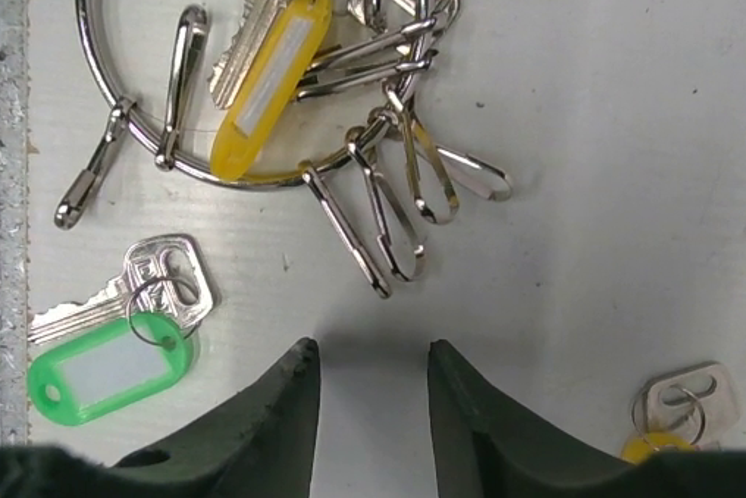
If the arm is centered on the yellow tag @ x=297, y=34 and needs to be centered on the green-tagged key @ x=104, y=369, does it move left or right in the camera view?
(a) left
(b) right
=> a
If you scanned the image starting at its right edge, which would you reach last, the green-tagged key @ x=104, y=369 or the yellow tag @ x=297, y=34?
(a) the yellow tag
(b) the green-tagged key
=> b
